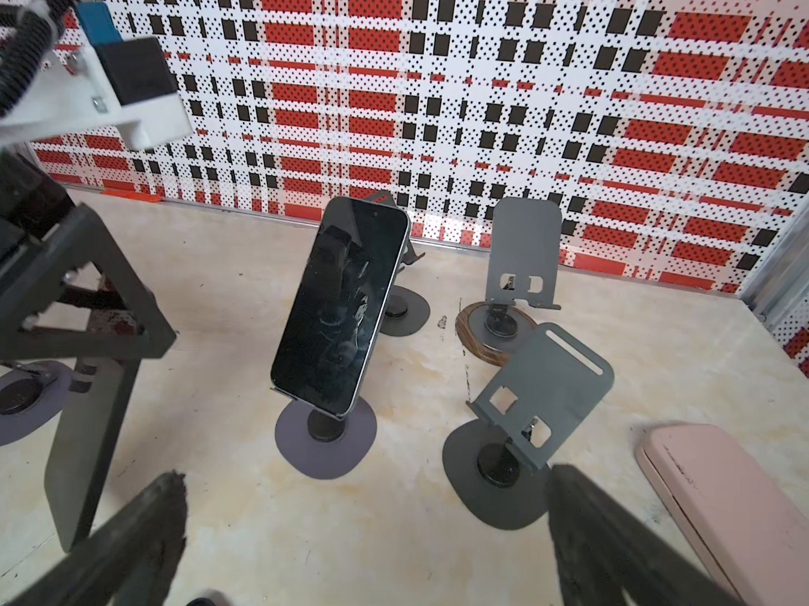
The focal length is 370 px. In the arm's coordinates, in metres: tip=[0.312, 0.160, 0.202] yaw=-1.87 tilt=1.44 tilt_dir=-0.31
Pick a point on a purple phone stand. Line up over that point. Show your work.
Purple phone stand: pixel (12, 402)
Where the gripper would land: below the image
Error right in the image ≈ -0.302 m
Error up in the image ≈ 0.168 m
Image right, in the arm's axes = (cos(yaw), sin(yaw)) = (cos(-1.87), sin(-1.87)) = (-0.295, -0.956)
Image up, in the arm's axes = (-sin(yaw), cos(yaw)) = (0.956, -0.295)
Move = error right × image right + error up × image up = -0.302 × (-0.295, -0.956) + 0.168 × (0.956, -0.295) = (0.250, 0.239) m
Target = tip + move = (0.312, 0.160) + (0.250, 0.239) = (0.562, 0.399) m
Length of the move = √(0.250² + 0.239²) = 0.346 m
Lined up already (within 0.02 m)? 0.346 ≥ 0.02, so no
